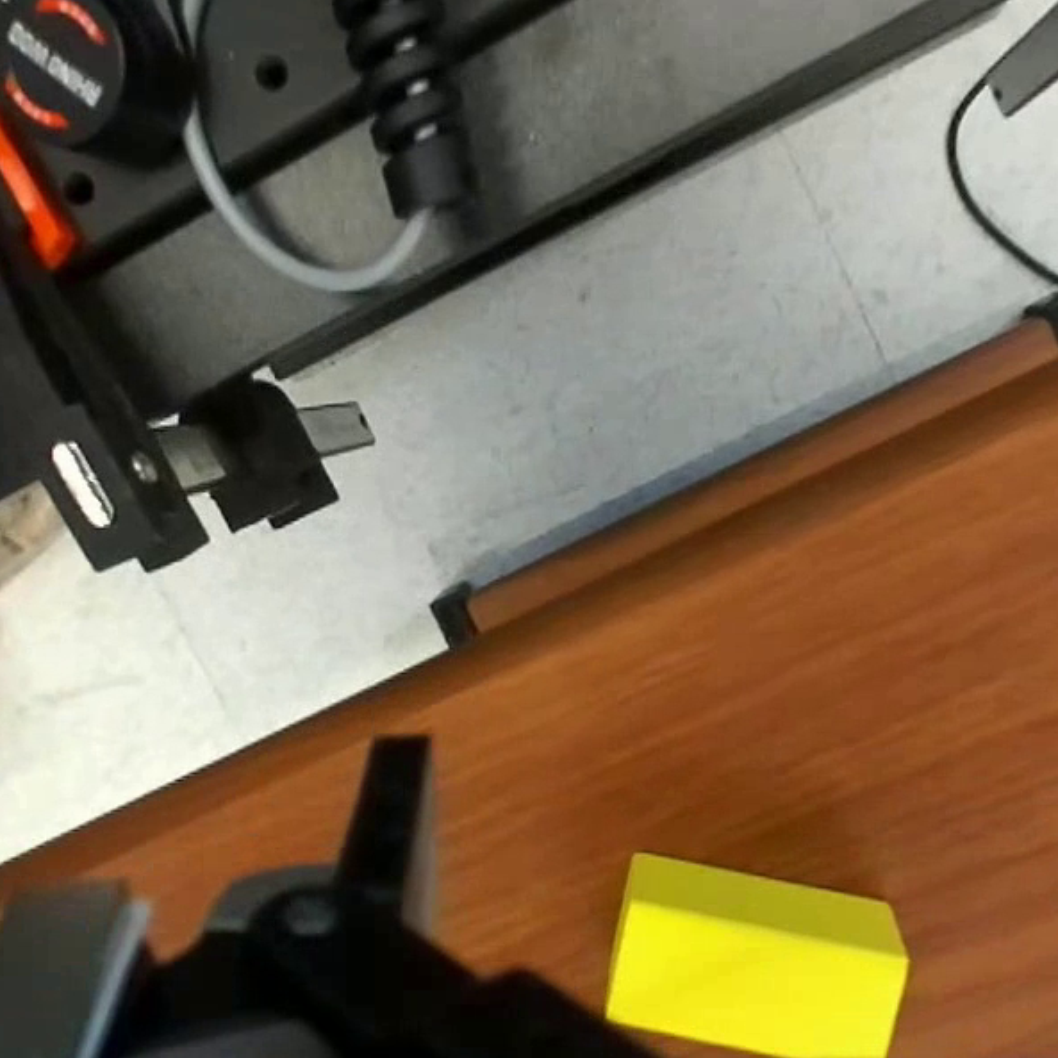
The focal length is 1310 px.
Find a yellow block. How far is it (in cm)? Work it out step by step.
Pixel: (760, 966)
Opposite edges: (618, 936), (901, 993)
Size in the image = sqrt((901 - 618)^2 + (993 - 936)^2) = 289 px
True size: about 6.5 cm
Distance = focal length * true size / size in the image = 1310 * 6.5 / 289 = 29.5 cm
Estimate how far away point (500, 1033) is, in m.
0.091
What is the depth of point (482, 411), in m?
1.078
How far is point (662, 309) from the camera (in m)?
1.044
